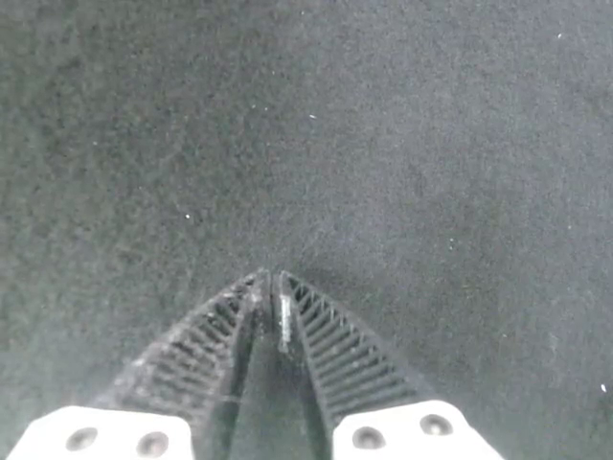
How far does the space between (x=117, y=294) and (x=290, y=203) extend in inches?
2.40

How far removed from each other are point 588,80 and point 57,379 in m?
0.220

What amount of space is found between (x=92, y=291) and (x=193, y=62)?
7.9 centimetres

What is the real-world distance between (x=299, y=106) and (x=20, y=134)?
0.087 m

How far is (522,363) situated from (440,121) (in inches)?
3.71

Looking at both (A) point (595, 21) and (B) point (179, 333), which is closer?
(B) point (179, 333)

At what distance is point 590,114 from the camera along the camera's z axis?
0.575ft

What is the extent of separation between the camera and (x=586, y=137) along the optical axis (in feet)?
0.570

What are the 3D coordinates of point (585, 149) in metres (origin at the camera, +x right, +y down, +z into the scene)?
(0.113, -0.030, 0.173)

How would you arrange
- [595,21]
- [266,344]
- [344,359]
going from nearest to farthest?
[344,359]
[266,344]
[595,21]

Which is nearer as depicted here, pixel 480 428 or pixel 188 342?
pixel 188 342

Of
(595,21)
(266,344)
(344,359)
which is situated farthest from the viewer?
(595,21)

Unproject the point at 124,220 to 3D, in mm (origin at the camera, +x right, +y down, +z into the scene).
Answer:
(-54, -1, 134)

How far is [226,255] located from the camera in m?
0.140

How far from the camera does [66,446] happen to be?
0.232 feet

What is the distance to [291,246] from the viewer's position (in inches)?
5.71

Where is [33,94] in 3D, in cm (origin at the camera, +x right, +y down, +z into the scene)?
(-8.2, -3.9, 13.3)

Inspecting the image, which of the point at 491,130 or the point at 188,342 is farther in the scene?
the point at 491,130

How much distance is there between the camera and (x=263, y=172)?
14.5 centimetres

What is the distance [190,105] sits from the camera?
0.468 feet

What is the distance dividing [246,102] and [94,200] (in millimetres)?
58

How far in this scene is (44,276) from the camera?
128mm

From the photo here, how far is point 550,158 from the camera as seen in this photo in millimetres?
169
